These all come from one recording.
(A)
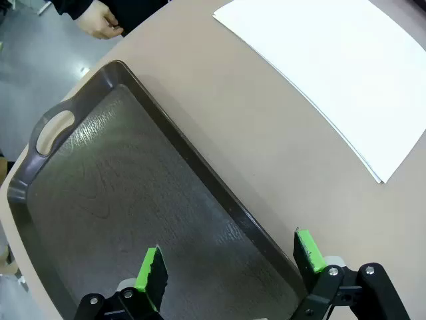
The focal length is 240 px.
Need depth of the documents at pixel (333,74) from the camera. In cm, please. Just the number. 23.9
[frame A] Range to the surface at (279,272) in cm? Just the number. 20.9
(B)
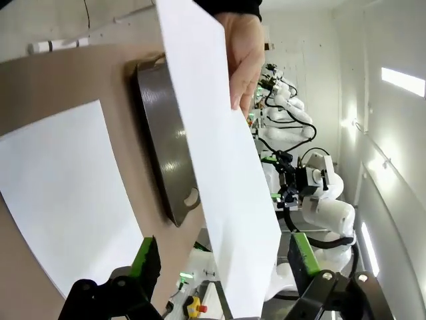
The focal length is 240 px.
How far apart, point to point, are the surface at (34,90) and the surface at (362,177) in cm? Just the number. 437.4
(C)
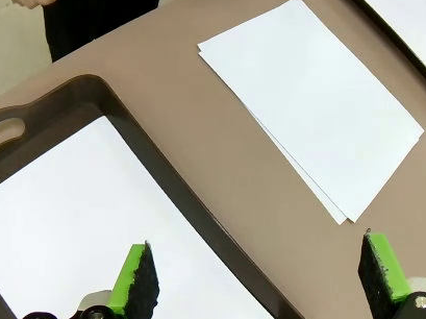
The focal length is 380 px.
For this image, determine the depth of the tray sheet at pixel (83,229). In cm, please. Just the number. 37.2
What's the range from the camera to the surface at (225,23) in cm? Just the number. 50.4
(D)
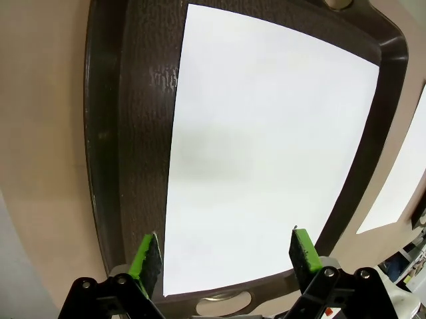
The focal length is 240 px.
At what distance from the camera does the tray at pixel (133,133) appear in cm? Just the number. 15.8
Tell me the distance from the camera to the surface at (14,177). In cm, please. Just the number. 14.3
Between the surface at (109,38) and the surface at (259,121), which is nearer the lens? surface at (109,38)
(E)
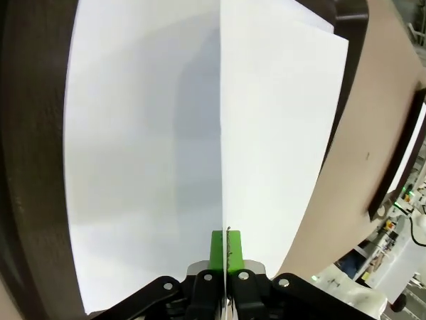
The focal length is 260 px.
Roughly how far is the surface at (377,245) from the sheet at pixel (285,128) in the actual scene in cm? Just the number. 246.7
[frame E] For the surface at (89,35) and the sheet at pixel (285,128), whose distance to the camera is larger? sheet at pixel (285,128)
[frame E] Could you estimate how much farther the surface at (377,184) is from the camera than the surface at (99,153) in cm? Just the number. 40.7
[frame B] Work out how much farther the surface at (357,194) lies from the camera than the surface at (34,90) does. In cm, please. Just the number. 357.2
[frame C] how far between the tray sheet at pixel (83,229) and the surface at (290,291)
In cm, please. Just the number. 23.5
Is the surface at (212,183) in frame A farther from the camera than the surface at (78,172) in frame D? yes
